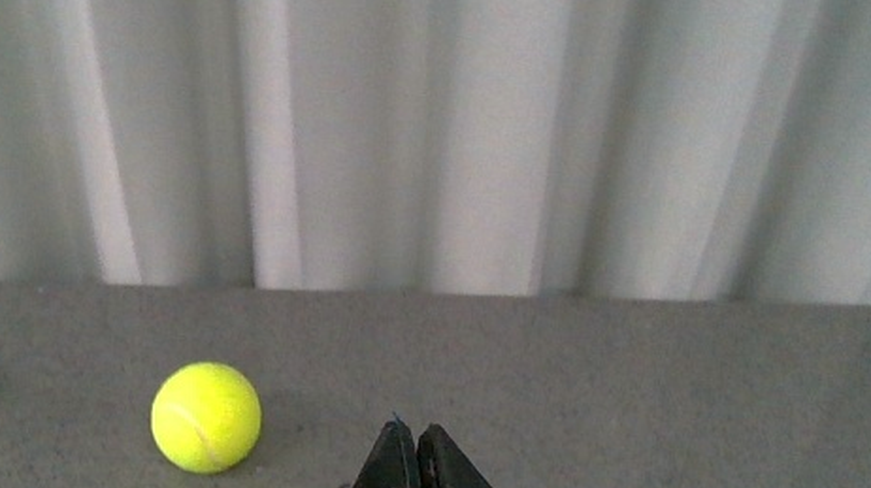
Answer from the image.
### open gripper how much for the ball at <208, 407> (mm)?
About 66 mm.

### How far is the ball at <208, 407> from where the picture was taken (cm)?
About 44.7 cm.

